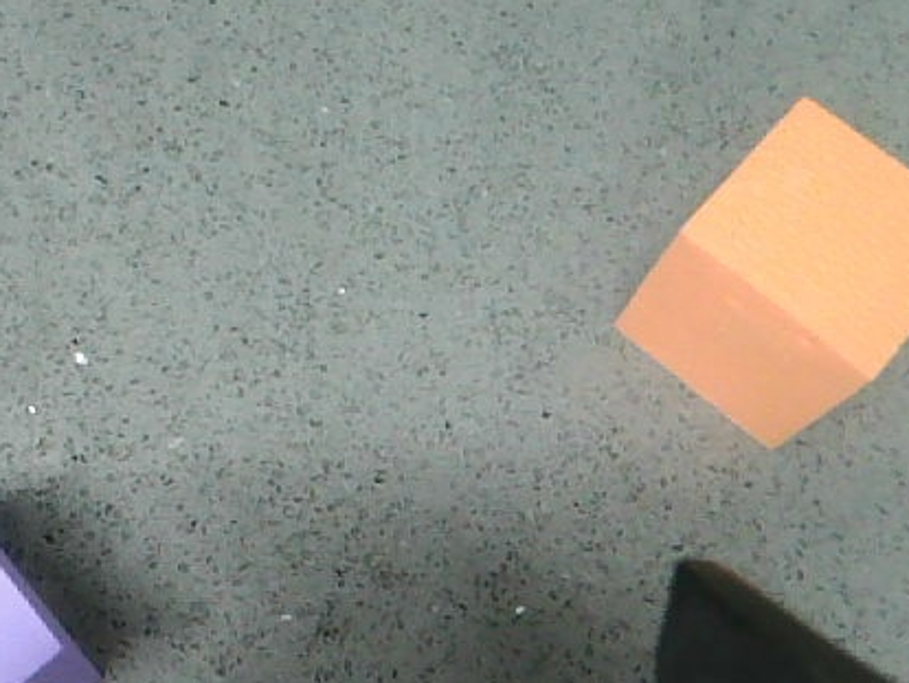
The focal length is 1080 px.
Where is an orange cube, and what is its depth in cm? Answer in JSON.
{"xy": [780, 301], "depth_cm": 27.8}
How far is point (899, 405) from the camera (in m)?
0.33
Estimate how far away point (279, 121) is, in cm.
36.5
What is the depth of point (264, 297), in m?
0.34
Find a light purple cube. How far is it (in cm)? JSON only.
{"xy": [14, 666], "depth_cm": 23.9}
